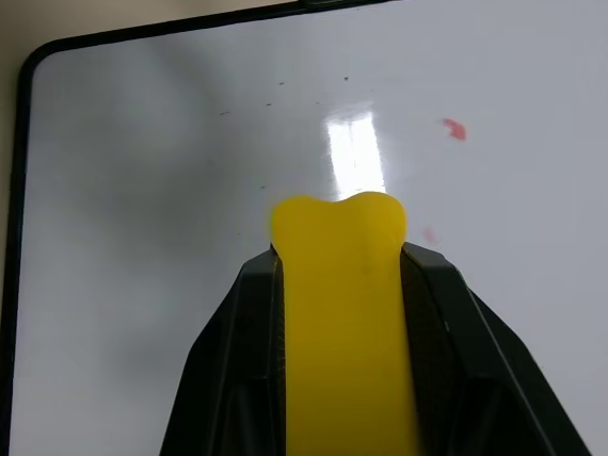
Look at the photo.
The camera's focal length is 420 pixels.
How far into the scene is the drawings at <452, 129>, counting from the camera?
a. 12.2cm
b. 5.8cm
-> a.
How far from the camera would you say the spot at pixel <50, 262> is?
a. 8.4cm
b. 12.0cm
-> b.
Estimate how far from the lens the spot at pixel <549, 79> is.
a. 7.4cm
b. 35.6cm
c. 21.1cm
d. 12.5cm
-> d.
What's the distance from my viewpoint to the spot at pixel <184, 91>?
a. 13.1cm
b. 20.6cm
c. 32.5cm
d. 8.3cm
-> a.
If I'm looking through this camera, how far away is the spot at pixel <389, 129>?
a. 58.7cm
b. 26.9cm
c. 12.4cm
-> c.
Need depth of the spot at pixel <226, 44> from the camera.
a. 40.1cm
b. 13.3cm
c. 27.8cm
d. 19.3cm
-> b.
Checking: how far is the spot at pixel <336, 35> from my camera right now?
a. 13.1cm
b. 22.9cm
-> a.
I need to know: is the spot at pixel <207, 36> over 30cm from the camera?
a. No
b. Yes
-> a.
